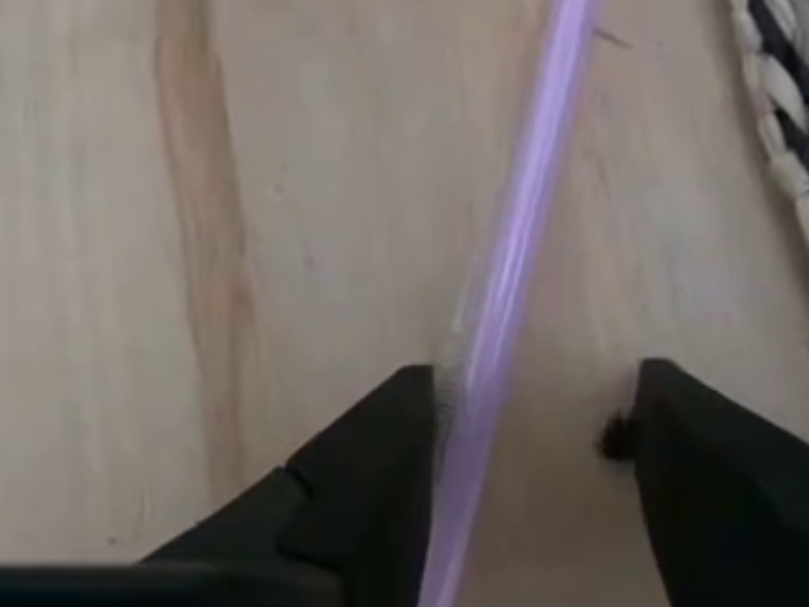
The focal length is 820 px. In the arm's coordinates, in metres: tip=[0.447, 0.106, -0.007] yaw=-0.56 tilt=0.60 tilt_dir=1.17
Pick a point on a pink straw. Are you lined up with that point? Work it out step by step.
Pink straw: pixel (522, 230)
Going straight down, the gripper lands at: (524, 396)
Error right in the image ~ 0.000 m
Error up in the image ~ 0.022 m
Image right, in the arm's axes = (cos(yaw), sin(yaw)) = (cos(-0.56), sin(-0.56)) = (0.847, -0.531)
Image up, in the arm's axes = (-sin(yaw), cos(yaw)) = (0.531, 0.847)
Move = error right * image right + error up * image up = 0.000 * (0.847, -0.531) + 0.022 * (0.531, 0.847) = (0.012, 0.019) m
New position = tip + move = (0.447, 0.106) + (0.012, 0.019) = (0.459, 0.125) m
Distance to move = sqrt(0.012**2 + 0.019**2) = 0.022 m
Lined up (within 0.02 m)? 0.022 >= 0.02, so no
